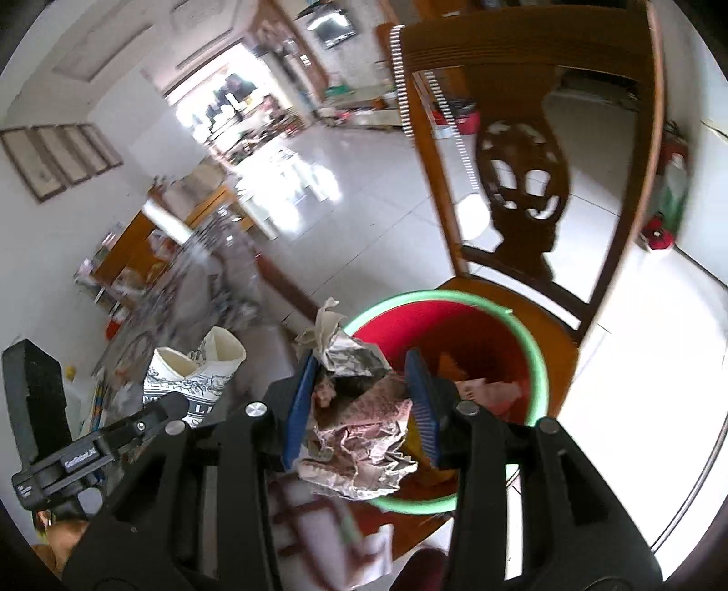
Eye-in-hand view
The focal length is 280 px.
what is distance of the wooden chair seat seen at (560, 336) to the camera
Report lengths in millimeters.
about 424 mm

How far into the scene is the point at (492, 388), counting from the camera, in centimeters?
about 27.8 cm

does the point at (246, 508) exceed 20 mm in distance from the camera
yes

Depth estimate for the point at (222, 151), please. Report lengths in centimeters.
about 417.8 cm

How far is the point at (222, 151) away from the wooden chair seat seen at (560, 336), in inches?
about 210.8 in

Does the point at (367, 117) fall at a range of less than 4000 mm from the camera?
yes

